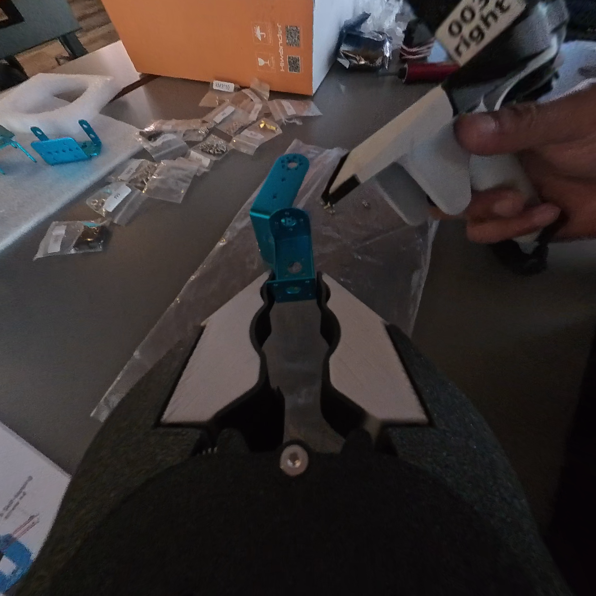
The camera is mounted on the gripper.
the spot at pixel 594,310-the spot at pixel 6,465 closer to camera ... spot at pixel 6,465
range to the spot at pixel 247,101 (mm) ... 325
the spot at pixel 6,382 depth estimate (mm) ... 173
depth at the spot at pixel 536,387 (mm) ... 159
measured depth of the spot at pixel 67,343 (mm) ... 185
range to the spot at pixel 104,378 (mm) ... 172
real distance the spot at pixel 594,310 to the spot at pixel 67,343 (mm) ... 386
